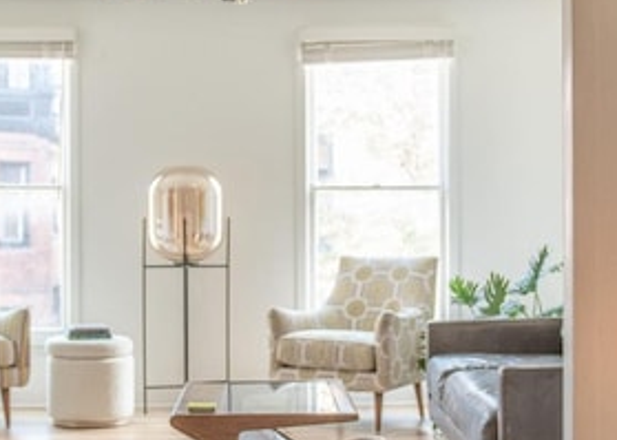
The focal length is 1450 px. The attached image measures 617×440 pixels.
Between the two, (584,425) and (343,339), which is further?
(343,339)

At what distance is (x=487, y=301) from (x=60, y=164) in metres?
2.76

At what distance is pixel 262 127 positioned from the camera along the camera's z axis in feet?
29.2

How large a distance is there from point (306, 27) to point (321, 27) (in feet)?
0.31

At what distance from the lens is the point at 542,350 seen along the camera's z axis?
23.4ft

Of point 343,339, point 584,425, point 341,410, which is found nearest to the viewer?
point 584,425

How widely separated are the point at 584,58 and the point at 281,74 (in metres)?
5.08

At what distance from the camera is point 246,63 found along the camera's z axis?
8.89 m

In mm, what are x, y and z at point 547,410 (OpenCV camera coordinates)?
(845, 673, 5107)

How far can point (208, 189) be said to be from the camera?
27.7 ft

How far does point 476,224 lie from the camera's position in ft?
29.1

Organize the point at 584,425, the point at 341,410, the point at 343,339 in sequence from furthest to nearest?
the point at 343,339
the point at 341,410
the point at 584,425

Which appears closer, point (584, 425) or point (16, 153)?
point (584, 425)

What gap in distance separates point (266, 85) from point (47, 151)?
141 centimetres

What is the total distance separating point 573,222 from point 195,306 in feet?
17.1

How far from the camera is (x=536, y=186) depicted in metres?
8.84

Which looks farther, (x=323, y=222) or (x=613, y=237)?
(x=323, y=222)

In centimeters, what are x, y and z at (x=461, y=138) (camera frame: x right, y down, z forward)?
(93, -50, 883)

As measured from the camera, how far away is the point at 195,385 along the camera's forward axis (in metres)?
6.44

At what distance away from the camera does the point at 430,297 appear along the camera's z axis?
8.37 metres

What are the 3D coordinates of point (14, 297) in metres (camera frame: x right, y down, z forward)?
(-1.81, 0.48, 9.01)

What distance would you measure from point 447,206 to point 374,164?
52 cm

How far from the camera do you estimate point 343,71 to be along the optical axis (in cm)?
893
